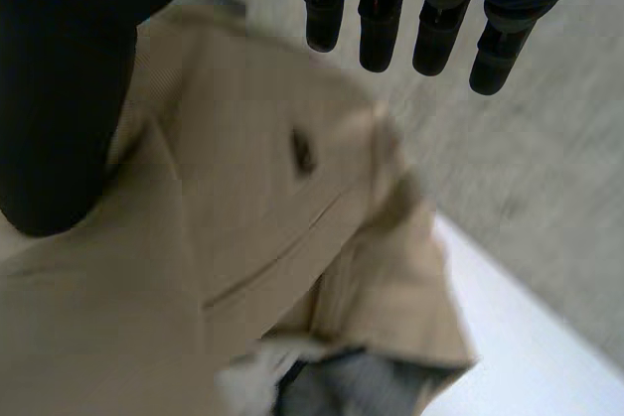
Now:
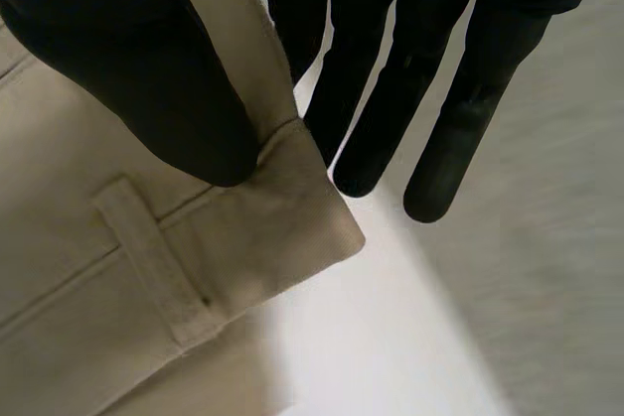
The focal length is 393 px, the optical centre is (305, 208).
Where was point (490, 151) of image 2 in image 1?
[607, 107]
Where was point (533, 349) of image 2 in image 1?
out of view
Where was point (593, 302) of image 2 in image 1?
out of view
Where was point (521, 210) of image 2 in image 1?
out of view
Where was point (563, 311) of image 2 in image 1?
out of view
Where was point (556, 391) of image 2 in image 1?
out of view
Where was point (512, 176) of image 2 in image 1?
out of view
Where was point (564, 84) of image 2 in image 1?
out of view
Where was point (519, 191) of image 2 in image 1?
out of view
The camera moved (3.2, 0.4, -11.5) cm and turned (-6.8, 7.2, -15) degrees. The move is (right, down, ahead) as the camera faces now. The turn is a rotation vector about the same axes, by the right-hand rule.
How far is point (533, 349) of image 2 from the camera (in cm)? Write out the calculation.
Same point in image 1: out of view, so can't triangulate
Depth by eye ≈ 58.4 cm
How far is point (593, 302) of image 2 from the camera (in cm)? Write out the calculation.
Same point in image 1: out of view, so can't triangulate
Depth by eye ≈ 53.6 cm
